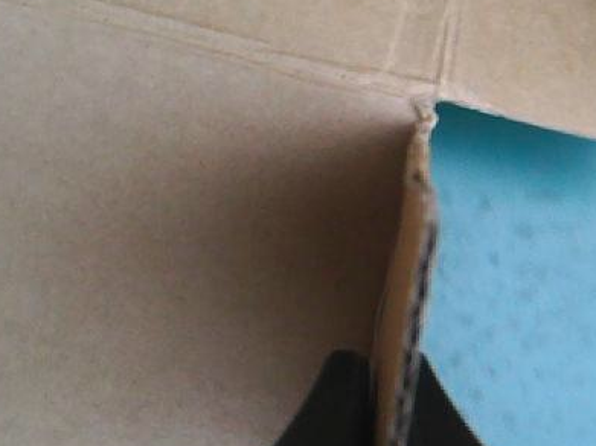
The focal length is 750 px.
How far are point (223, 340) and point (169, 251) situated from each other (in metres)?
0.025

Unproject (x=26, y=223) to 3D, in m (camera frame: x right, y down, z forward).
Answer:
(-0.059, 0.000, 0.173)

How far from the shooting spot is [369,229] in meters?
0.188

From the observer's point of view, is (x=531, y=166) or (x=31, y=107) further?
(x=531, y=166)

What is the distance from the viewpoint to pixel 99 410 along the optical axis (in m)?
0.177

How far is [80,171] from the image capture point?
174 millimetres

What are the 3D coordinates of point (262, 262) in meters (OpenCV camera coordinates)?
(-0.008, 0.010, 0.183)

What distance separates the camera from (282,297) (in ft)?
0.606

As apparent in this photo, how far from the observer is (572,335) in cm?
20.4

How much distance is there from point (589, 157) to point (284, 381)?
103 mm

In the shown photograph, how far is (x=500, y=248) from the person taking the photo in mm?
199

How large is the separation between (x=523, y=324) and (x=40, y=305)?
121 mm

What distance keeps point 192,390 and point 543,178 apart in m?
0.107

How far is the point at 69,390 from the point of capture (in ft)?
0.576

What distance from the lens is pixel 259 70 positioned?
181 millimetres

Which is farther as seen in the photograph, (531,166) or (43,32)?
(531,166)

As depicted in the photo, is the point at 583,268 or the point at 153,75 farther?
the point at 583,268

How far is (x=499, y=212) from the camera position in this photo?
0.650ft

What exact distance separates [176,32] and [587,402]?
0.483 feet

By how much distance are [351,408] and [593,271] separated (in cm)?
13.2

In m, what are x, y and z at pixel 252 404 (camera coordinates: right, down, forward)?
(-0.011, 0.044, 0.184)
